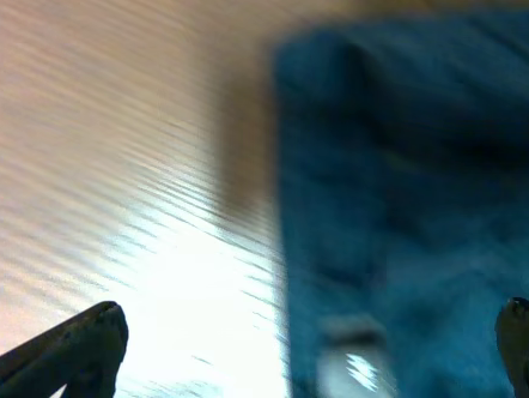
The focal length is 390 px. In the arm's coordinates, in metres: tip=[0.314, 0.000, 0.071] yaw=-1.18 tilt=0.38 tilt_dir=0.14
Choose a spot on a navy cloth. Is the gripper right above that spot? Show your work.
Navy cloth: at (486, 127)
Spot straight below the gripper: (293, 241)
Offset right in the image ≈ 0.087 m
Offset up in the image ≈ 0.052 m
Image right, in the arm's axes = (cos(yaw), sin(yaw)) = (cos(-1.18), sin(-1.18)) = (0.381, -0.925)
Image up, in the arm's axes = (-sin(yaw), cos(yaw)) = (0.925, 0.381)
Move = offset right × image right + offset up × image up = 0.087 × (0.381, -0.925) + 0.052 × (0.925, 0.381) = (0.081, -0.061) m
Goal = tip + move = (0.314, 0.000) + (0.081, -0.061) = (0.395, -0.061) m
Distance to move = √(0.081² + (-0.061)²) = 0.101 m
Lined up (within 0.02 m)? 0.101 ≥ 0.02, so no
